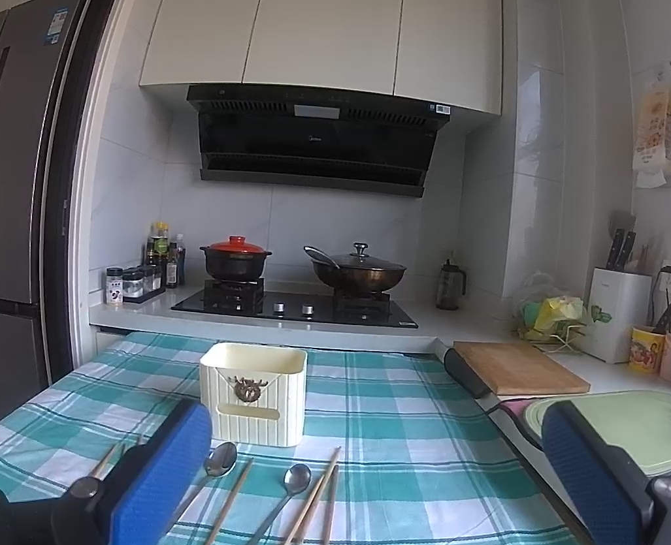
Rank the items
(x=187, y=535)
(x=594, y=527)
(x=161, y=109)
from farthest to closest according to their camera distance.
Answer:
(x=161, y=109) > (x=187, y=535) > (x=594, y=527)

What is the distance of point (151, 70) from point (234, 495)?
131.1 centimetres

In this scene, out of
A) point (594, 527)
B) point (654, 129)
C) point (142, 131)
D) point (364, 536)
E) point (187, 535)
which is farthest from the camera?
point (142, 131)

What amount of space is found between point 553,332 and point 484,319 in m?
0.314

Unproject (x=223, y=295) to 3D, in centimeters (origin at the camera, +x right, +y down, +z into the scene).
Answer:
(-37.1, 7.3, 129.1)

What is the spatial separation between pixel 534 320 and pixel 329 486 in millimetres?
805

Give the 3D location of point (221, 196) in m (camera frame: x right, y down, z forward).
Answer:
(-0.471, -0.311, 1.585)

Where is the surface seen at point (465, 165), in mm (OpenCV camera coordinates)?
(530, -447, 1564)

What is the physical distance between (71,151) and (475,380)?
1.179m

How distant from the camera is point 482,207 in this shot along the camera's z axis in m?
1.374

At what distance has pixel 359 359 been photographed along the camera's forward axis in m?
1.025

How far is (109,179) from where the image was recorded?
1.099 metres

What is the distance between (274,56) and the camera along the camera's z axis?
117.3 cm

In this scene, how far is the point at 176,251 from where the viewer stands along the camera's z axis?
1500mm

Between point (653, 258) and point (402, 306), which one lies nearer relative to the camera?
point (653, 258)

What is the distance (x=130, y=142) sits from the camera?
3.942 feet

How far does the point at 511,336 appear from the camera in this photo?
3.648ft

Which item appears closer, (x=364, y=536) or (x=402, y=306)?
(x=364, y=536)

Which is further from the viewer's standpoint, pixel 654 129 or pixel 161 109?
pixel 161 109

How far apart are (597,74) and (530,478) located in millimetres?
1149

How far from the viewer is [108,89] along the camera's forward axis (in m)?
0.961

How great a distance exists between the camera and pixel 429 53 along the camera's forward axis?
3.904ft

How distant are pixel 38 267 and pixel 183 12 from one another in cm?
97.0
